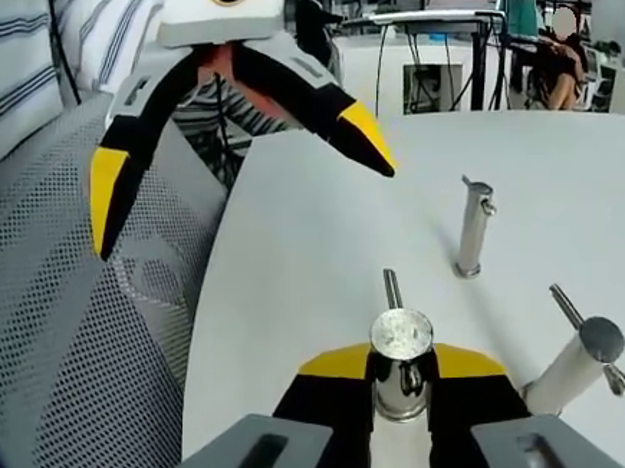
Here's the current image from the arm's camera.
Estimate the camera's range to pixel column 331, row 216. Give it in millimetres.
Approximately 255mm.
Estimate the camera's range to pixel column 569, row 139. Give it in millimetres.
Approximately 305mm.
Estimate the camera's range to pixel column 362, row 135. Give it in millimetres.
Approximately 165mm.
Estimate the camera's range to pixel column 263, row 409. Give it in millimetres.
Approximately 137mm.
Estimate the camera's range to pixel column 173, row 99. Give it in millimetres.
Approximately 152mm.
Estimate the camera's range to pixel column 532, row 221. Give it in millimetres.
Approximately 200mm.
